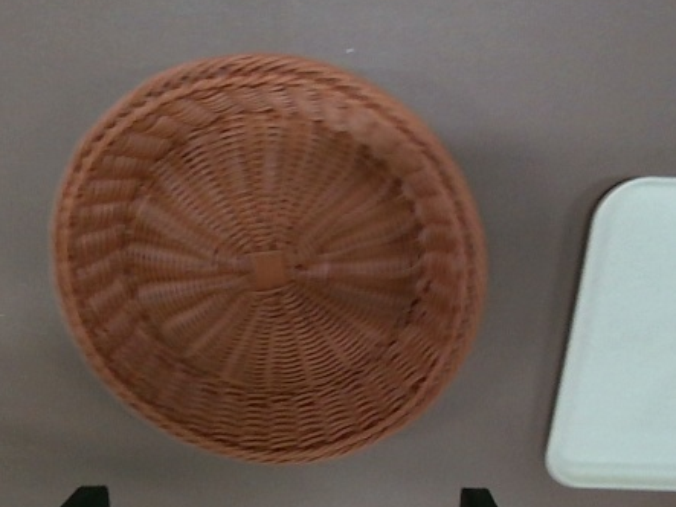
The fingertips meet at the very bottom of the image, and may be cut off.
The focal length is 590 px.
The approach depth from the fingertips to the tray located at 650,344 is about 30 centimetres.
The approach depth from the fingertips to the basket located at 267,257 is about 28 centimetres.
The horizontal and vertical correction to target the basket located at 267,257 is 3 centimetres to the left and 4 centimetres up.
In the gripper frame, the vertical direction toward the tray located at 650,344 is down.
